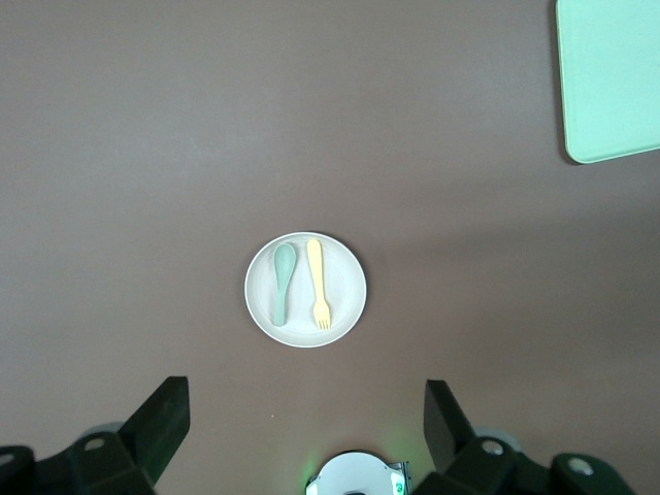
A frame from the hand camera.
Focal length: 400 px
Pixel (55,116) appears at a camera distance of 61 centimeters.
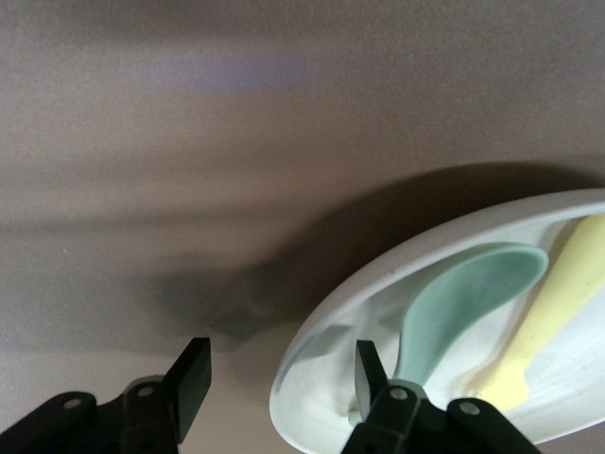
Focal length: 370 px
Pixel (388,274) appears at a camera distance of 10 centimeters.
